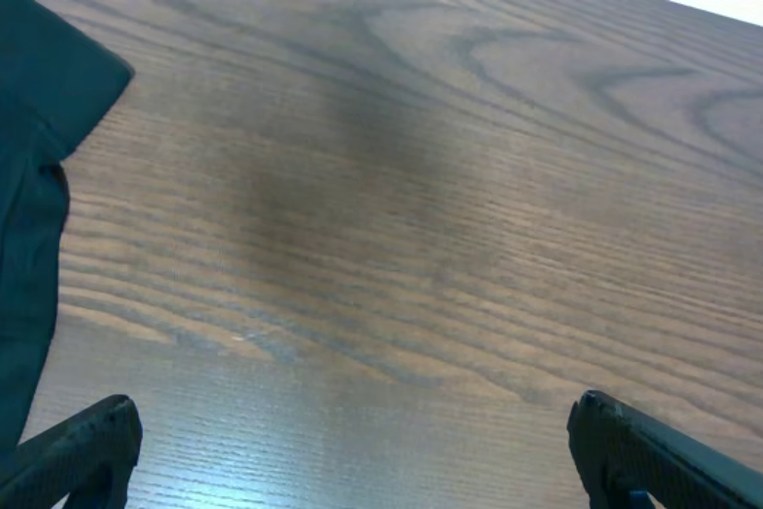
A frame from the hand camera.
[request] Could you work out how far sideways the hand must move to line up with the black garment at column 12, row 85? [mm]
[reply] The left-right offset of the black garment at column 12, row 85 with respect to the end effector is 222 mm to the left.
[request] Need the vertical delta between the gripper's pointing axis and the black garment at column 12, row 85 in tool coordinates. [mm]
[reply] Aligning the fingers with the black garment at column 12, row 85, as seen in the wrist camera, takes a vertical move of 42 mm up.
[request] What's the along-axis gap between the gripper tips and the black garment at column 12, row 85? [mm]
[reply] Along the tool axis, the black garment at column 12, row 85 sits beyond the tool tip by 239 mm.
